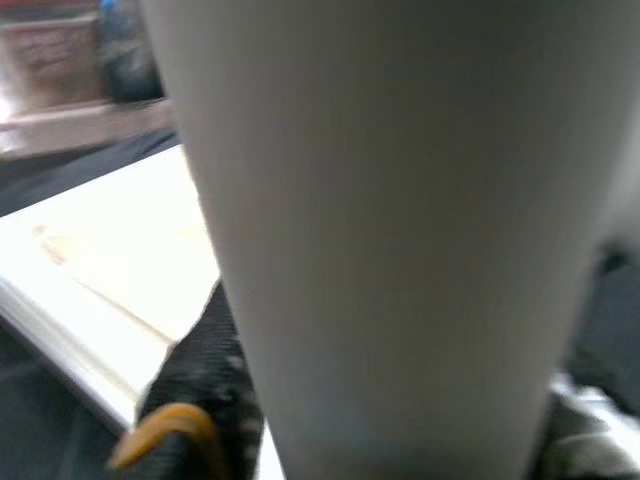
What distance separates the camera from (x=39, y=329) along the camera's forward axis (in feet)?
0.832

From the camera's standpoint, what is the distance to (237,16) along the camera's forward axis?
42 millimetres

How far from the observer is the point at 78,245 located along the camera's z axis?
0.349 meters

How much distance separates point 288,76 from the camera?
4.3 centimetres

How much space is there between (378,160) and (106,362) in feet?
0.782

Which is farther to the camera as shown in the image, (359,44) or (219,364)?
(219,364)

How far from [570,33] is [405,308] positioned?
3.5 cm

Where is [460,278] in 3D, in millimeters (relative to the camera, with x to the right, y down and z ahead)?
(17, 5, 51)

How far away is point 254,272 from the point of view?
0.058m

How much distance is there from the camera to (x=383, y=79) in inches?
1.64

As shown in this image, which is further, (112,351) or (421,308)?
(112,351)

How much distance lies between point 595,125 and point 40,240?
42.2cm

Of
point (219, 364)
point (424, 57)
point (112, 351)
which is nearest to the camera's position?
point (424, 57)

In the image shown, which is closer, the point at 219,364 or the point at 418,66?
the point at 418,66

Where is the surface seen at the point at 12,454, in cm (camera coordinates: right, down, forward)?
(-16.4, 11.5, 21.4)

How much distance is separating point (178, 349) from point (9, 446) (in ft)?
0.755

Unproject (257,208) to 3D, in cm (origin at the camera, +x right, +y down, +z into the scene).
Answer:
(-0.9, -0.4, 5.3)

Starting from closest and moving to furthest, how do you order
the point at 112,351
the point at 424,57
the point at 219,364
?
the point at 424,57 < the point at 219,364 < the point at 112,351

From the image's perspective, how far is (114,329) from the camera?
0.829ft

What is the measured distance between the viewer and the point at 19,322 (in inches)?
10.40

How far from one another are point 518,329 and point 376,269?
2.3 cm

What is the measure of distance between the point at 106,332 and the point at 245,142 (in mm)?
249

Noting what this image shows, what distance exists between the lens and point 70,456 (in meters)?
0.211
